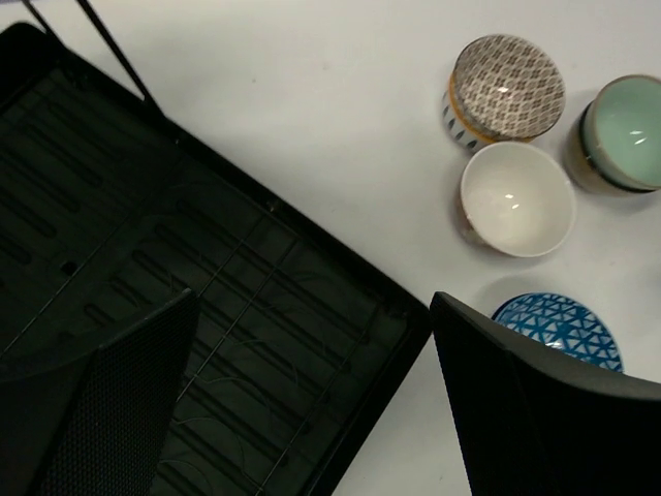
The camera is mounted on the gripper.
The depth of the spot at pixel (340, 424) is 343 mm.
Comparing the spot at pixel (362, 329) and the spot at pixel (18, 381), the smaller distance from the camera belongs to the spot at pixel (18, 381).
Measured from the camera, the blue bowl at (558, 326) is 379 mm away.
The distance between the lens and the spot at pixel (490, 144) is 404 mm.
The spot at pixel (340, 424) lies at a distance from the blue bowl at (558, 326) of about 224 mm.
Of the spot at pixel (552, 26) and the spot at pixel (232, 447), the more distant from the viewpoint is the spot at pixel (552, 26).
